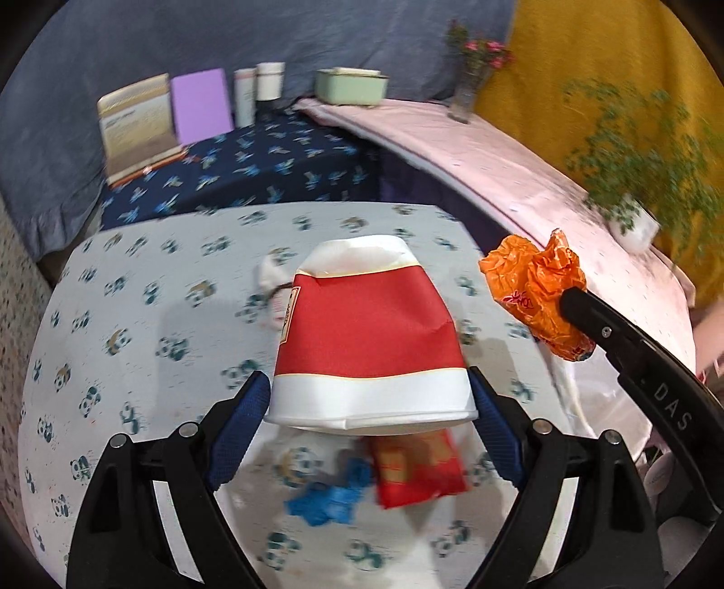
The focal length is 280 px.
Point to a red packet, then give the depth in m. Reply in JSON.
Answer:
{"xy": [416, 467], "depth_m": 0.158}

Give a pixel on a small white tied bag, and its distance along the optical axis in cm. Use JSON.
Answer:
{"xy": [272, 281], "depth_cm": 25.6}

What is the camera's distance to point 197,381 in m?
0.21

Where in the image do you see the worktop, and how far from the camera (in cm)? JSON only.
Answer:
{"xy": [136, 317], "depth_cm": 23.2}

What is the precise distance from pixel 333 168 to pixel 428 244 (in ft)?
1.31

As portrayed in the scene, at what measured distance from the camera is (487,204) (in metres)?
0.45

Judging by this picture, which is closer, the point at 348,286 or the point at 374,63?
the point at 348,286

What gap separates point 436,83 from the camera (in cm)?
91.0

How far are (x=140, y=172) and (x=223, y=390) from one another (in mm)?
595

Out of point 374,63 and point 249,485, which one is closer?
point 249,485

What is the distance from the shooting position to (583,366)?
1.263 feet

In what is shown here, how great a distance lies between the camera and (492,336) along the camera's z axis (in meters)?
0.29

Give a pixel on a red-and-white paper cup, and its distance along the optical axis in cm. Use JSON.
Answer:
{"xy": [369, 335], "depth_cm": 11.0}

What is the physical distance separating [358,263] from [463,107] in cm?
108.4

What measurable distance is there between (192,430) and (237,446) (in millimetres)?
16

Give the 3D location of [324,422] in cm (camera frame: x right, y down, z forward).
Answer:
(-1.4, 4.6, 9.2)

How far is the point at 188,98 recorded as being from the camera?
517mm

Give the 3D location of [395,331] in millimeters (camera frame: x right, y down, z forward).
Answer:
(13, 15, 111)

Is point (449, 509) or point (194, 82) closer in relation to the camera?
point (449, 509)

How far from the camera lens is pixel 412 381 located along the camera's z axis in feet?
0.32

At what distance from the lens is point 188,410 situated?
18.9 cm
